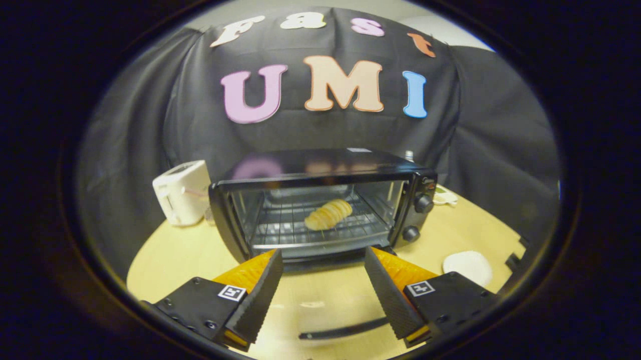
Operator: the depth at the toaster oven at pixel column 320, row 200? Tell me briefly.
Robot: 419 mm.
Operator: How much further away from here is point column 228, row 122 than point column 339, row 244? Tell me briefly.
Robot: 275 mm more distance.
Operator: How far is point column 216, row 231 from me, looking through this camera? Tell me briefly.
Robot: About 334 mm from the camera.
Operator: Depth reading at point column 253, row 146? Tell me briefly.
Robot: 619 mm from the camera.
Operator: Can you tell if point column 433, row 144 is closer to the camera than point column 234, row 159? Write 1 for yes and 0 for no.
Robot: 0
Operator: Checking: how far is point column 253, row 146 from point column 234, row 159? Tell me briefly.
Robot: That's roughly 107 mm.
Operator: How far away does point column 255, row 105 sit from the point where this was shot? Tell me briefly.
Robot: 545 mm.
